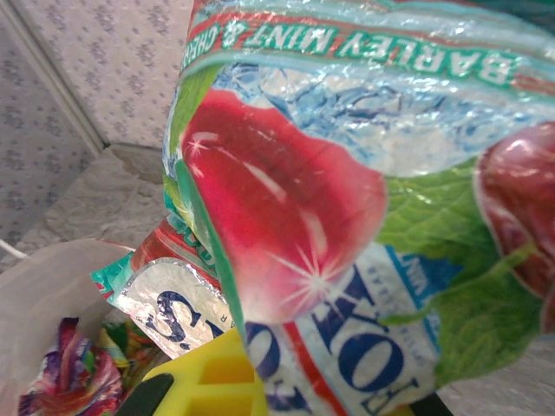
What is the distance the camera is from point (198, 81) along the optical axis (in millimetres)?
68

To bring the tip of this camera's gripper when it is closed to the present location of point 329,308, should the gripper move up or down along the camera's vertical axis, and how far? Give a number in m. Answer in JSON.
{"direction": "up", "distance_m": 0.021}

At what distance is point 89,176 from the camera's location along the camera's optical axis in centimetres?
78.5

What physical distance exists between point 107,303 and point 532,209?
43.1 cm

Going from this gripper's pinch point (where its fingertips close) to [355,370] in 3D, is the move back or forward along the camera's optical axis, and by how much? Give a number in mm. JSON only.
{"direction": "back", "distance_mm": 44}

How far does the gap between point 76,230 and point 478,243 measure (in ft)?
2.531

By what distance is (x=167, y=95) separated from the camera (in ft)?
2.266

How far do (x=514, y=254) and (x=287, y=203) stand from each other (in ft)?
0.110

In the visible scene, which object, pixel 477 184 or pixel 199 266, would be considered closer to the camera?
pixel 477 184

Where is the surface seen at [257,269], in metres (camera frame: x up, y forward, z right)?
(-0.010, 0.054, -0.003)

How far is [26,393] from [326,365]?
338 mm

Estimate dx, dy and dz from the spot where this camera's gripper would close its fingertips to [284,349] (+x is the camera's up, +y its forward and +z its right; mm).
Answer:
(14, -42, 0)

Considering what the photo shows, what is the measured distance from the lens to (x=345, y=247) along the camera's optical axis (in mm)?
50

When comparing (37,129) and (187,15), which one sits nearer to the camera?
(187,15)

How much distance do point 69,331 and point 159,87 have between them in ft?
1.641

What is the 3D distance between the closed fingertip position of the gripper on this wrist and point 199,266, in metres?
0.033

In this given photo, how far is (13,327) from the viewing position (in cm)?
31.5

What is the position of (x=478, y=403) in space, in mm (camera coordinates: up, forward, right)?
(-241, 413, 246)

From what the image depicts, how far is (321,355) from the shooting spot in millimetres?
50

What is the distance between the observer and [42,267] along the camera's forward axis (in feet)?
1.046

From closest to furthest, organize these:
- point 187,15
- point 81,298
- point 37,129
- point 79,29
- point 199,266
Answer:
point 199,266
point 81,298
point 187,15
point 79,29
point 37,129

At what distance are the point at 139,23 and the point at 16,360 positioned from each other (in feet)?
1.762

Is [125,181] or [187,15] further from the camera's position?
[125,181]

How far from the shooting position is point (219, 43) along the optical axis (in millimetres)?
68

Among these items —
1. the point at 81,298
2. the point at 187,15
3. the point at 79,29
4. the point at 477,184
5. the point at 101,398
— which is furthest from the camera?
the point at 79,29

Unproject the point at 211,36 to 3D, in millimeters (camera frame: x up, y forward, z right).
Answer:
(36, 71, -14)

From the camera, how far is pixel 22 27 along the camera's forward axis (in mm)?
653
